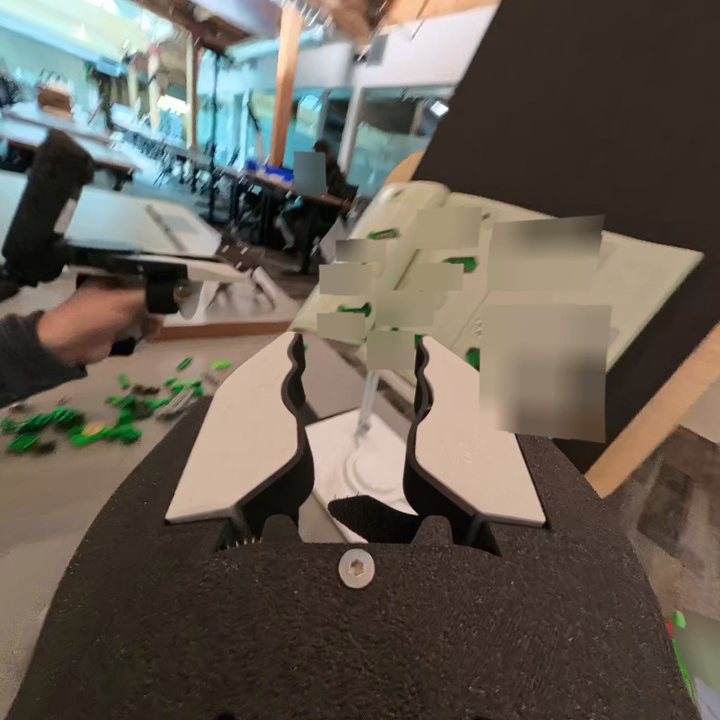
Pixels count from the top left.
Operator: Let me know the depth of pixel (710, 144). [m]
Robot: Looking through the camera, pixel (710, 144) is about 0.191 metres away.
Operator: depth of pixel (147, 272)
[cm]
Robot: The estimated depth of pixel (147, 272) from the camera is 26.7 centimetres.
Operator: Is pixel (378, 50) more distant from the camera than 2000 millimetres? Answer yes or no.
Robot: Yes
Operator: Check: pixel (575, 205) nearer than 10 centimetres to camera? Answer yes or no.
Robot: No
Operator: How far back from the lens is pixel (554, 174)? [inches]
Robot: In camera coordinates, pixel (554, 174) has a depth of 9.6 inches.
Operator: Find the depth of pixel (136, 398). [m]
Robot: From the viewpoint of this photo, pixel (136, 398) is 0.400 metres away.
